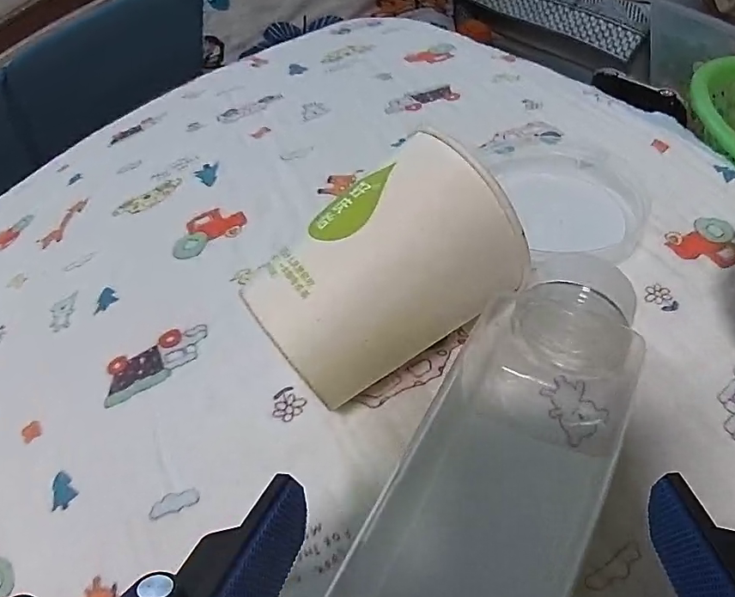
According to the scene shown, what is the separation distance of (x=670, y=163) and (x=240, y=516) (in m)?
0.277

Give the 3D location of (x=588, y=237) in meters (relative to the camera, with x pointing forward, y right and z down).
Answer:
(0.230, 0.102, -0.030)

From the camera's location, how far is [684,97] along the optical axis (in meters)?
0.743

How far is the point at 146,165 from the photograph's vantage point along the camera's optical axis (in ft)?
1.200

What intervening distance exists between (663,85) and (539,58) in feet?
1.230

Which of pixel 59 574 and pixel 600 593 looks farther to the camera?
pixel 59 574

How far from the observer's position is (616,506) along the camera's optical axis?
14.6cm

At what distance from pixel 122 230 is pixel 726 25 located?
80.5 cm

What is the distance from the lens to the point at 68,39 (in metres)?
0.926

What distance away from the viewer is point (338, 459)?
0.584ft

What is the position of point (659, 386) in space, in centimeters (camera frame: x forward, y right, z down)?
(17.1, 10.7, 3.2)

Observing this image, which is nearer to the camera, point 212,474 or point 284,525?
point 284,525

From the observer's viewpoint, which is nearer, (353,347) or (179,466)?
(353,347)

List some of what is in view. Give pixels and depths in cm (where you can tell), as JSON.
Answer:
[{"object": "clear plastic bottle", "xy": [482, 530]}, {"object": "clear plastic lid", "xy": [580, 207]}, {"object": "paper cup", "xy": [381, 265], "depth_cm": 15.9}, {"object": "white cartoon-print cloth", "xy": [3, 378]}]

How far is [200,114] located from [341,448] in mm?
334

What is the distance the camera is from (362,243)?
161 millimetres

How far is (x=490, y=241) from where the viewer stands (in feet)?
0.537

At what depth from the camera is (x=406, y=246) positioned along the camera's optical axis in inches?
6.29
